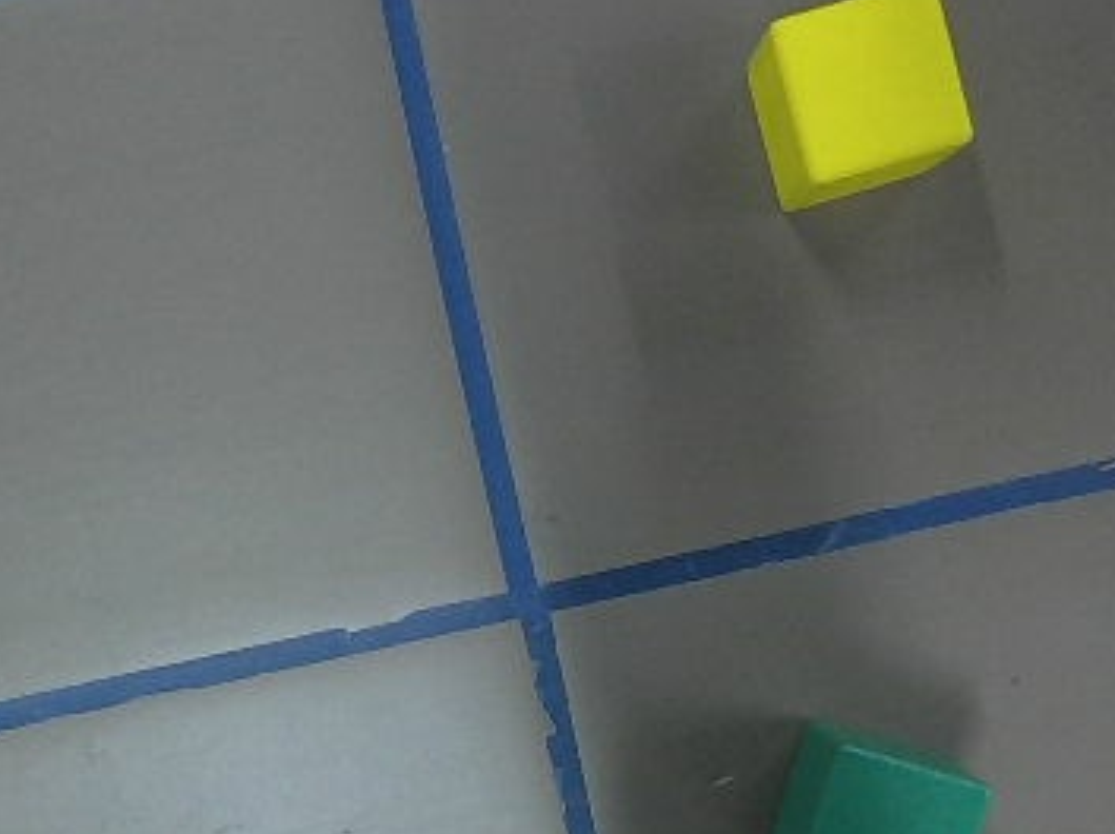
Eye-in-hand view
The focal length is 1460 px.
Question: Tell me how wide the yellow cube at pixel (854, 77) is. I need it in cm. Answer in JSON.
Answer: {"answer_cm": 5.9}

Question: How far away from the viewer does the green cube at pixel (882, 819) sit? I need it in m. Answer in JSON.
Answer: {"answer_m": 0.453}

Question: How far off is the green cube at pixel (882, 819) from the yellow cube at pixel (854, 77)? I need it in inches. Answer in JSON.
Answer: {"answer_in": 8.8}

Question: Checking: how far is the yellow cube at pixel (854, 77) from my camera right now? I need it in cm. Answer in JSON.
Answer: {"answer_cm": 42.9}

